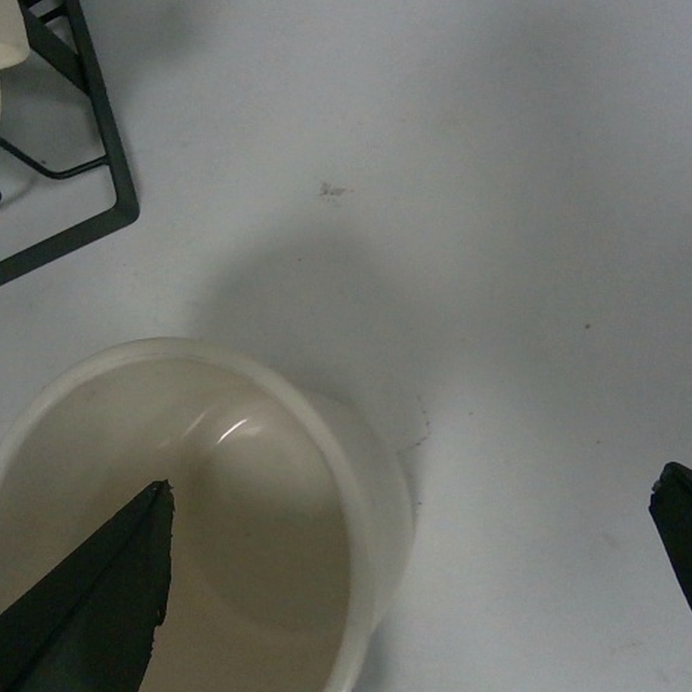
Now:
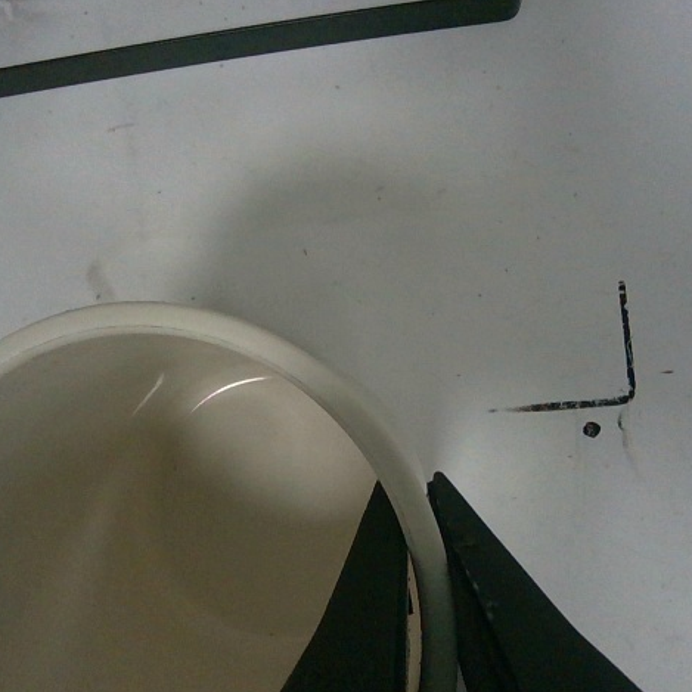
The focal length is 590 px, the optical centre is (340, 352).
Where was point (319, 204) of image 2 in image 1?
[30, 397]
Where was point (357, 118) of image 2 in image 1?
[46, 325]
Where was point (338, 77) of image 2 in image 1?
[29, 298]
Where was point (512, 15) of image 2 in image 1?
[137, 216]
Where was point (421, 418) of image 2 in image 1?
hidden
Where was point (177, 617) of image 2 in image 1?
out of view
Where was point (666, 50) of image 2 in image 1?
[244, 210]
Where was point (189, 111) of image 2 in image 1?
out of view
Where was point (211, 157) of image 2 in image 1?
out of view
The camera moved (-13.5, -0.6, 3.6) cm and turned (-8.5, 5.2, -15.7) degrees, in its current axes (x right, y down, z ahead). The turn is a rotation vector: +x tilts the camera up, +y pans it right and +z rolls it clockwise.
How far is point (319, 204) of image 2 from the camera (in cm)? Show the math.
Same point in image 1: (30, 397)
Lens distortion: small
With the camera's turn undone = (30, 397) rotated by (8.5, -5.2, 15.7) degrees = (-34, 211)
Shift in x = -34 - 319 = -353 px
Pixels from centre = -34 - 340 = -374 px
Depth = (focal length × move right - pixels from centre × move ahead) / shift = (590 × (-13.5) - (-374) × 3.6) / (-353) = (-7965 - (-1346.4)) / (-353) = -6618.6 / (-353) = 18.7 cm
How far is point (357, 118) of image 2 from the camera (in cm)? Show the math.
Same point in image 1: (46, 325)
Lens distortion: small
With the camera's turn undone = (46, 325) rotated by (8.5, -5.2, 15.7) degrees = (-1, 140)
Shift in x = -1 - 357 = -358 px
Pixels from centre = -1 - 340 = -341 px
Depth = (focal length × move right - pixels from centre × move ahead) / shift = (590 × (-13.5) - (-341) × 3.6) / (-358) = (-7965 - (-1227.6)) / (-358) = -6737.4 / (-358) = 18.8 cm
